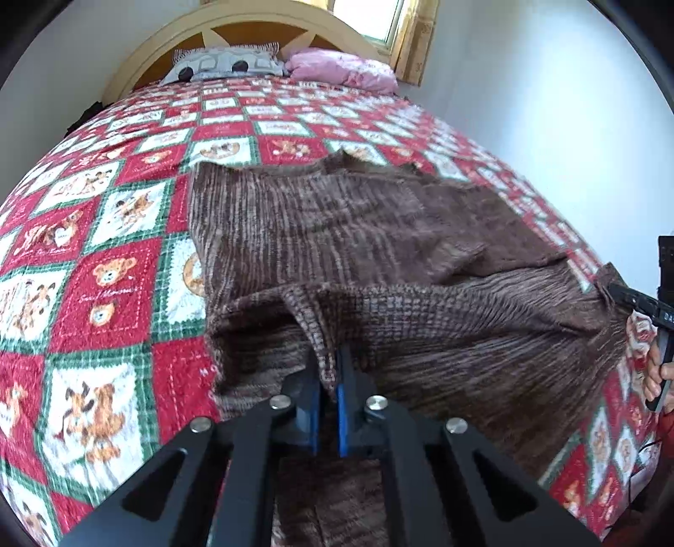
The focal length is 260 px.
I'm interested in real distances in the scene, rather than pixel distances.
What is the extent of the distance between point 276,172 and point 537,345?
0.29 metres

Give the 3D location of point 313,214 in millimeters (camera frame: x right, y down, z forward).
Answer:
(-12, -57, 196)

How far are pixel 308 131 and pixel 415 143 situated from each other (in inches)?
9.82

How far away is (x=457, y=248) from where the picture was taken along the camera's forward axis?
0.678ft

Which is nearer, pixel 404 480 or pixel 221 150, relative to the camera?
pixel 404 480

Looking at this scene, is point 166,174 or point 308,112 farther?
point 308,112

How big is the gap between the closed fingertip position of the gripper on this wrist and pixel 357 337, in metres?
0.02

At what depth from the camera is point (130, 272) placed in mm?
144

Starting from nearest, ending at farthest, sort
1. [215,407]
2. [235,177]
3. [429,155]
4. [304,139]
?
[215,407]
[235,177]
[304,139]
[429,155]

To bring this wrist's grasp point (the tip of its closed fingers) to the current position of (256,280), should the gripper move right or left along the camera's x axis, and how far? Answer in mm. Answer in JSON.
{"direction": "left", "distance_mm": 40}

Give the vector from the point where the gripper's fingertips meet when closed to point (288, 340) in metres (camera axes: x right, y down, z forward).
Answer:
(-0.021, -0.008, 0.000)

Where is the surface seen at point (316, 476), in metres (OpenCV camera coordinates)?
(-0.005, 0.084, 0.092)

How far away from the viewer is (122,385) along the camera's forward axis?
0.10 m

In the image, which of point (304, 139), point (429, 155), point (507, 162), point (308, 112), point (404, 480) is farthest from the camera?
point (507, 162)

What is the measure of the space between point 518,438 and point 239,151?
379 millimetres

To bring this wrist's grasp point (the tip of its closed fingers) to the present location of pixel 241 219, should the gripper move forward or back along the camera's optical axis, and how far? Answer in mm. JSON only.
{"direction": "forward", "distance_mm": 42}

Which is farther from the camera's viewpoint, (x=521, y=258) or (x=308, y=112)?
(x=308, y=112)

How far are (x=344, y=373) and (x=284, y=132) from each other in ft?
1.18

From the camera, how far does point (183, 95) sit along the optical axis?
55.1cm

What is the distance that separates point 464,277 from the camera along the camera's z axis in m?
0.20

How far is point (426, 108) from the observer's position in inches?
62.72

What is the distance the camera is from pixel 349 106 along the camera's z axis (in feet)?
1.91

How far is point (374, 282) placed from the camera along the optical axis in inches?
6.63

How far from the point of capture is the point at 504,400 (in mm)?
127

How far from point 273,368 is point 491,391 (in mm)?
133

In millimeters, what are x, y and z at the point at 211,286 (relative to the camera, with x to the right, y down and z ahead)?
(-63, -1, 128)

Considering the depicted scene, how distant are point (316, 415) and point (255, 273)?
9.3cm
